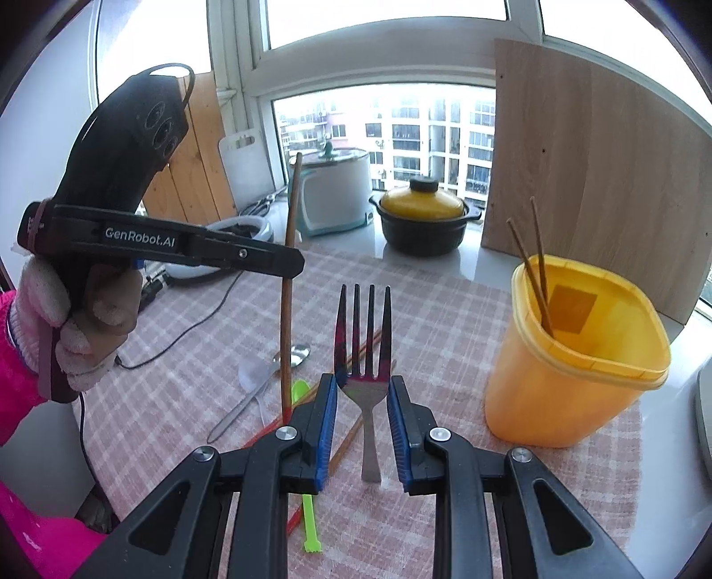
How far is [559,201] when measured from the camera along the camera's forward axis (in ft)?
1.144

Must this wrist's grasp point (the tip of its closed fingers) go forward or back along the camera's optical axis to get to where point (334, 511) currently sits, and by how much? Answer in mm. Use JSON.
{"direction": "forward", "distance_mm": 55}

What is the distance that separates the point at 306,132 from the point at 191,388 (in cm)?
69.5

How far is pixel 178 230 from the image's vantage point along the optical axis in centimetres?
9.6

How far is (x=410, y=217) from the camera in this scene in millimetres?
413

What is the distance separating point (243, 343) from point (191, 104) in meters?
0.603

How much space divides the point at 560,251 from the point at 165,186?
842mm

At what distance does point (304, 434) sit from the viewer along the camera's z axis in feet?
0.268

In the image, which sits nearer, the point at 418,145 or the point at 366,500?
the point at 366,500

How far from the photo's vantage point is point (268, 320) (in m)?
0.366

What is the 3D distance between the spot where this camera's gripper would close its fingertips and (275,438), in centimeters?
5.9

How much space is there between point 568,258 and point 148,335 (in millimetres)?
754

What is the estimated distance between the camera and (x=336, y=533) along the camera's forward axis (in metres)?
0.169

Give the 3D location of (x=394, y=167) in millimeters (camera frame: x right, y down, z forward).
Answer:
(90, -350, 608)

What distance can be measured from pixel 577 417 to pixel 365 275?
1.140ft

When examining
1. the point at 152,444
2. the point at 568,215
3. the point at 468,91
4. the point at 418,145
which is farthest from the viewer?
the point at 418,145

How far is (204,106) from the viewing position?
458 millimetres

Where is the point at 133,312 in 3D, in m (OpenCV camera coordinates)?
(-0.130, 0.002, 0.119)

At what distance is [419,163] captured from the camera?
570 mm

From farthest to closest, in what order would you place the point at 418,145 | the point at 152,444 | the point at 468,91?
1. the point at 418,145
2. the point at 468,91
3. the point at 152,444

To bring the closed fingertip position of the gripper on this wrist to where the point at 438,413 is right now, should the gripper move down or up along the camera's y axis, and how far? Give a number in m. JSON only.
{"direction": "down", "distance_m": 0.065}

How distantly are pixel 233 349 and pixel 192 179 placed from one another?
486 mm

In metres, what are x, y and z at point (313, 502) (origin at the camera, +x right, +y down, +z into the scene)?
(-0.039, 0.166, 0.191)

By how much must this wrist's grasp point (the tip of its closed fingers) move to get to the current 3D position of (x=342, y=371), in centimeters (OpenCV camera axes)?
(-0.8, -0.7, 0.0)

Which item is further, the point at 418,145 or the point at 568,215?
the point at 418,145

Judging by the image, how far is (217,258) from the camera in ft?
0.401

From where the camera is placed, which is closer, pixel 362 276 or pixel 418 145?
pixel 362 276
